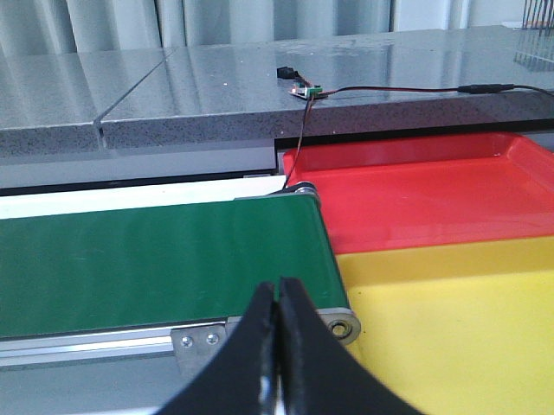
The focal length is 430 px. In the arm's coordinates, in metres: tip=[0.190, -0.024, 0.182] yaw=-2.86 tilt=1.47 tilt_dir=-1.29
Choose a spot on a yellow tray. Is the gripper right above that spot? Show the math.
Yellow tray: pixel (456, 317)
Spot straight below the gripper: below the picture
Gap right in the picture ≈ 0.131 m
Gap up in the picture ≈ 0.172 m
Picture right, in the arm's axes = (cos(yaw), sin(yaw)) = (cos(-2.86), sin(-2.86)) = (-0.961, -0.278)
Picture up, in the arm's axes = (-sin(yaw), cos(yaw)) = (0.278, -0.961)
Move = gap right × picture right + gap up × picture up = 0.131 × (-0.961, -0.278) + 0.172 × (0.278, -0.961) = (-0.078, -0.202) m
New position = tip + move = (0.190, -0.024) + (-0.078, -0.202) = (0.112, -0.226) m
Length of the move = √((-0.078)² + (-0.202)²) = 0.217 m
Lined up (within 0.02 m)? 0.217 ≥ 0.02, so no
